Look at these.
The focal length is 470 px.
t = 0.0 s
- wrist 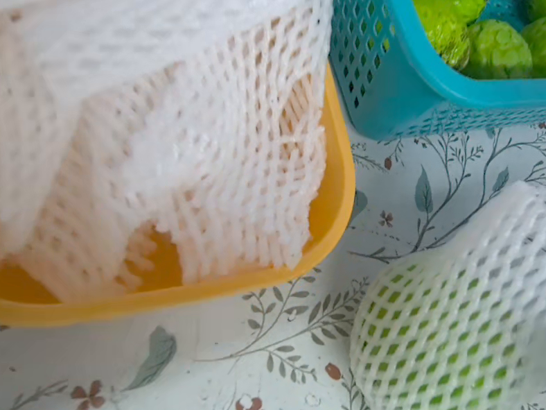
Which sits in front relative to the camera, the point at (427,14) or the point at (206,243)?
point at (206,243)
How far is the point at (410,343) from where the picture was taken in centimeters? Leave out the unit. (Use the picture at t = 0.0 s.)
19.5
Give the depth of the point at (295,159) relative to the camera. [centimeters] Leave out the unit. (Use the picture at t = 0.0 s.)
20.1
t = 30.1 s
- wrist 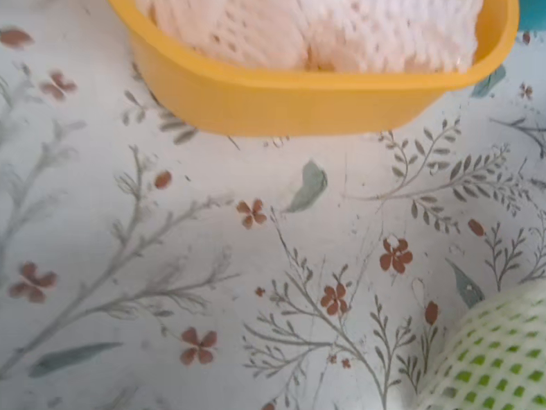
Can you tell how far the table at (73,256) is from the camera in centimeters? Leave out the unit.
18.7
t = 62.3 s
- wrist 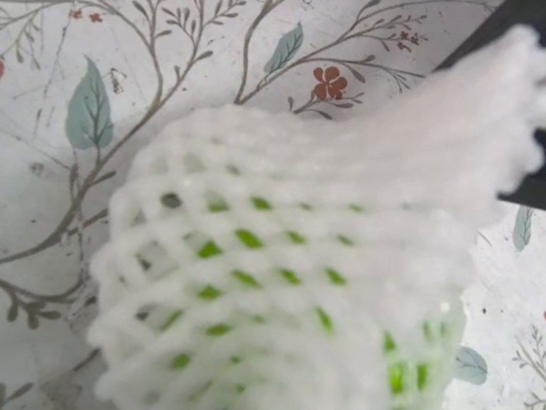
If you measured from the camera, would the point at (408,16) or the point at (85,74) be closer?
point at (85,74)
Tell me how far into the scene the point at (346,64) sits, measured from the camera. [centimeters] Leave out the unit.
18.8
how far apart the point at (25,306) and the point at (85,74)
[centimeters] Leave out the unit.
7.1
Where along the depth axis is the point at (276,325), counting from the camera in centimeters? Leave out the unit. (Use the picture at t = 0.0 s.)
23.7
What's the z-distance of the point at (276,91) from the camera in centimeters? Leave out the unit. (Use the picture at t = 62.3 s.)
17.8
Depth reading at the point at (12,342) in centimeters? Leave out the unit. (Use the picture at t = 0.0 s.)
20.4
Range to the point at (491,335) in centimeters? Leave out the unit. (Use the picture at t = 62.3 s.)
16.5
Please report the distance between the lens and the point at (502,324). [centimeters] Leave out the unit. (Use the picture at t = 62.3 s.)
16.8
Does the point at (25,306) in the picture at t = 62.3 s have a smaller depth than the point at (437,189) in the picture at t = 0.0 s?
Yes
